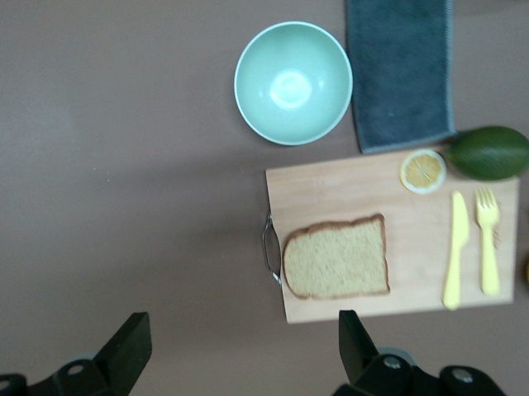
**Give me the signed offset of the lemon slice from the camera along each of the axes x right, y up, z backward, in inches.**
(8.1, 1.5, -16.4)

